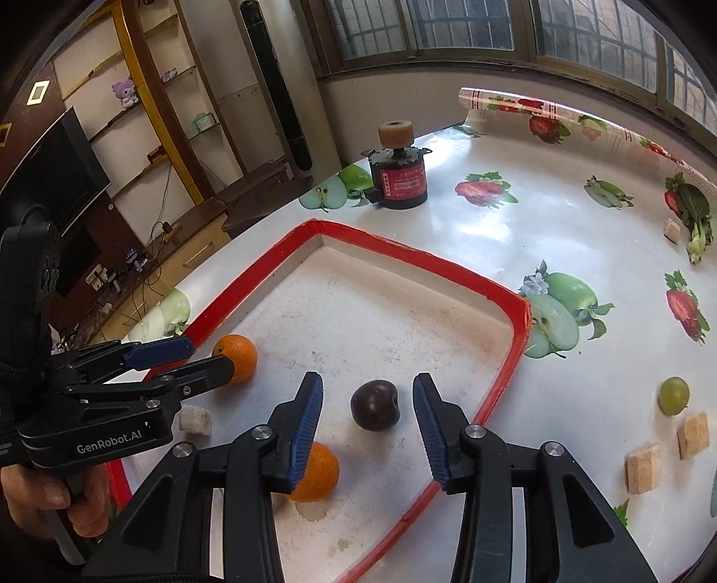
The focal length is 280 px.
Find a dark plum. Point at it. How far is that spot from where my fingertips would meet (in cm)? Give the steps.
Where the fingertips would meet: pixel (367, 385), depth ~ 12.9 cm
Dark plum: pixel (375, 405), depth ~ 13.5 cm
Forward = object depth - fingertip depth = 13.5 - 12.9 = 0.6 cm
Right of the fingertips ~ 0.4 cm
Down from the fingertips ~ 1.3 cm
Total distance = sqrt(forward**2 + right**2 + down**2) = sqrt(0.6**2 + 0.4**2 + 1.3**2) = 1.5 cm
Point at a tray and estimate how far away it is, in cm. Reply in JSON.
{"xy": [261, 411], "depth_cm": 16.7}
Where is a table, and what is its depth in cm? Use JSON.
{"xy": [575, 419], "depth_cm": 11.9}
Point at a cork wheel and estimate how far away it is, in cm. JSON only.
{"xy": [396, 134], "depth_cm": 21.7}
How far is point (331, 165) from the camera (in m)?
1.777
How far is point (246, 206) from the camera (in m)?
1.103
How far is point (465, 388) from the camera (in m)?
0.150
